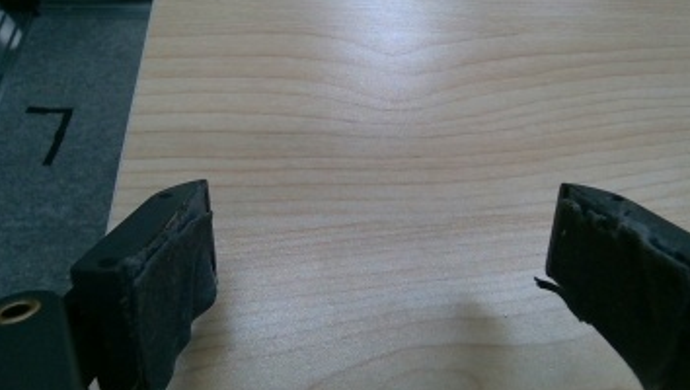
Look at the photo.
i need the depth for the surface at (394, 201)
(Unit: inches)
5.0

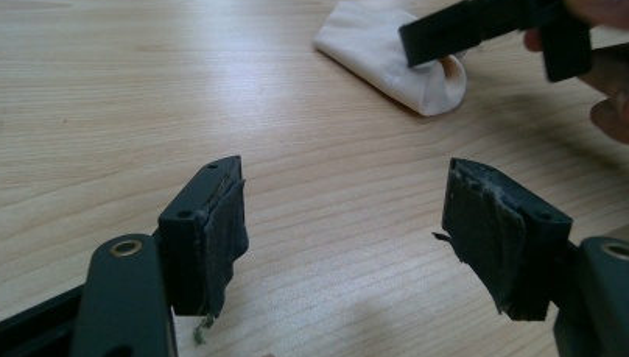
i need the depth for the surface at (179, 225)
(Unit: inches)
2.6

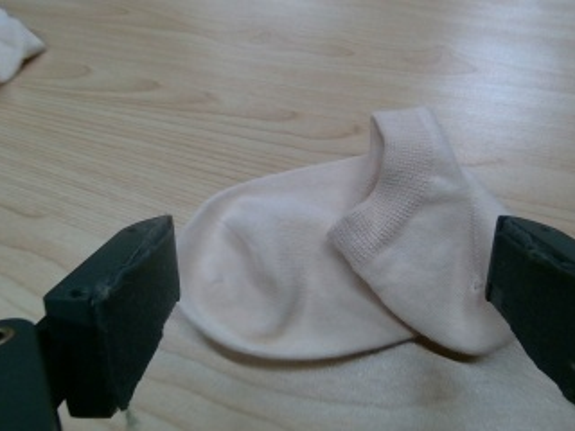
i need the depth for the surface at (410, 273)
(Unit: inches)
5.2

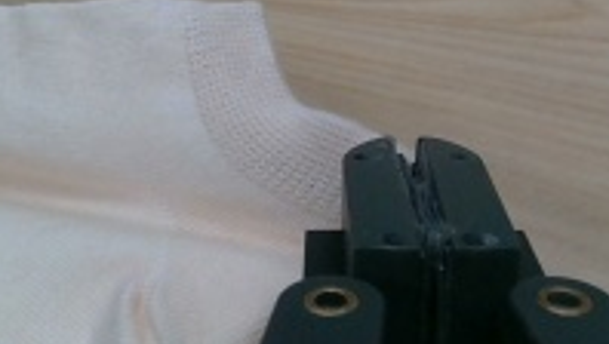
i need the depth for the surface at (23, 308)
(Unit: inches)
5.1

